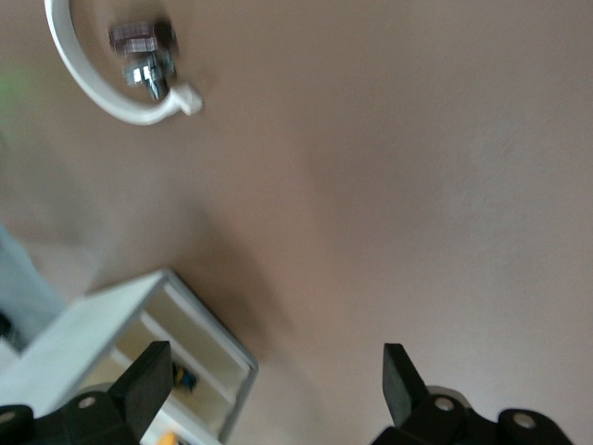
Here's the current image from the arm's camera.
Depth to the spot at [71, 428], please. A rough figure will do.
93 millimeters

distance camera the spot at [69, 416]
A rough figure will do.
97 millimeters

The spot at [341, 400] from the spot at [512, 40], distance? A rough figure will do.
643 millimeters

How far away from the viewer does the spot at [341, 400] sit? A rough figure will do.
690 millimeters

